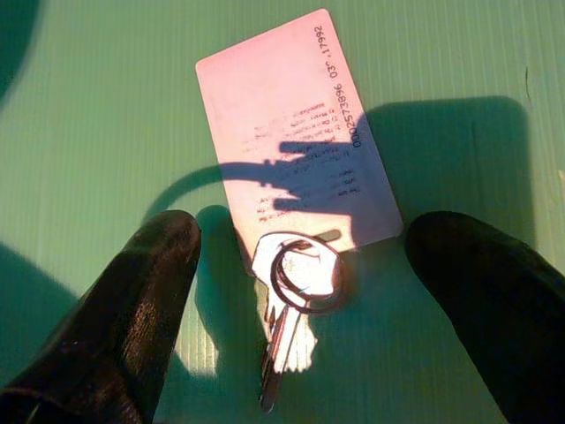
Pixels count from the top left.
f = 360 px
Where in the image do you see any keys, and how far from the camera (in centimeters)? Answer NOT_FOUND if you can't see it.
[296, 265], 10.7 cm
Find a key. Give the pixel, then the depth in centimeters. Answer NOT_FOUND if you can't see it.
[277, 358], 10.6 cm
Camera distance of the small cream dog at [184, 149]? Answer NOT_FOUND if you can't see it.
NOT_FOUND
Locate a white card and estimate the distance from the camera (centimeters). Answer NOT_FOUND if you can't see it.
[292, 142], 11.2 cm
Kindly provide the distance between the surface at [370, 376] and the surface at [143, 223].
Approximately 8.9 cm
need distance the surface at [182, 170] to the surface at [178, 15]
Approximately 6.0 cm
